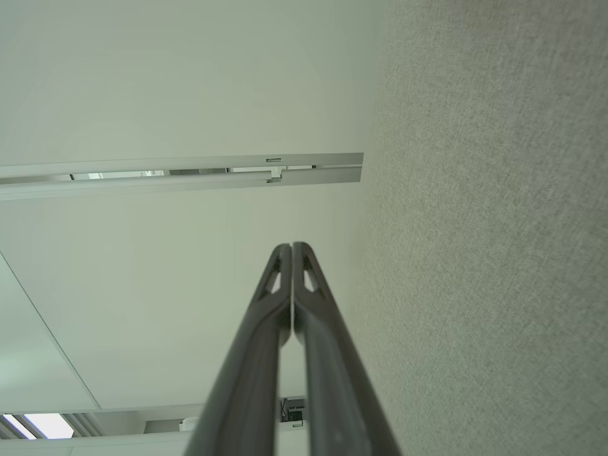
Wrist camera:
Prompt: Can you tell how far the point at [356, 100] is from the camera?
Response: 693 millimetres

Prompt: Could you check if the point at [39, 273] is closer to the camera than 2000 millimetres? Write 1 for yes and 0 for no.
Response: 1

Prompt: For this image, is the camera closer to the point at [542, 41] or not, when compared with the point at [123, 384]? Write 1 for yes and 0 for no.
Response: 1

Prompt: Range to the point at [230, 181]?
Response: 759 millimetres

